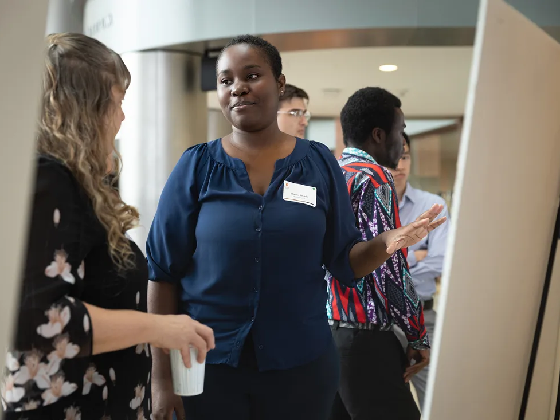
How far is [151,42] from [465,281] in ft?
12.6

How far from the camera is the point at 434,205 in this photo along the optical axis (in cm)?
136

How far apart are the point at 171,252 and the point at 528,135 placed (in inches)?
36.2

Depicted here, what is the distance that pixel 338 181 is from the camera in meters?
1.54

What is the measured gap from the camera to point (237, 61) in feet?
4.71

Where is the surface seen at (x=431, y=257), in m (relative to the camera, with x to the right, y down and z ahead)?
(0.75, 0.24, 2.96)

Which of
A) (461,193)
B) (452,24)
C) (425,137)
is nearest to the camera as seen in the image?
(461,193)

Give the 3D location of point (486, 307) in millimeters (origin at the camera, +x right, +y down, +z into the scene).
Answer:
(475, 224, 1370)

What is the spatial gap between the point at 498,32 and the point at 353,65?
4.73 metres

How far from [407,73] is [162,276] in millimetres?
5239

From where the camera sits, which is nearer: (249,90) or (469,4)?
(249,90)

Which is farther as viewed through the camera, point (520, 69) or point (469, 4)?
point (469, 4)

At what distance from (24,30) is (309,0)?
373 centimetres

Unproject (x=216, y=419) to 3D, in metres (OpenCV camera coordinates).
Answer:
(-0.15, 0.49, 1.39)

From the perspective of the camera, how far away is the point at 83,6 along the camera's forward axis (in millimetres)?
5591

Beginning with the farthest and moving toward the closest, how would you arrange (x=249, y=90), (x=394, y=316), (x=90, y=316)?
1. (x=394, y=316)
2. (x=249, y=90)
3. (x=90, y=316)

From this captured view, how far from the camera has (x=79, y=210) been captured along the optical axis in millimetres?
954

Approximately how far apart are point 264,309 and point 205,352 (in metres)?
0.33

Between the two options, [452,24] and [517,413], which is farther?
[452,24]

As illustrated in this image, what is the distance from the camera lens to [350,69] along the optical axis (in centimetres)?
602

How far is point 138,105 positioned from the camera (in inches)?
180

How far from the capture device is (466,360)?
1.30 meters

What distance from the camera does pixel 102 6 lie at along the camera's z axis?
4943mm
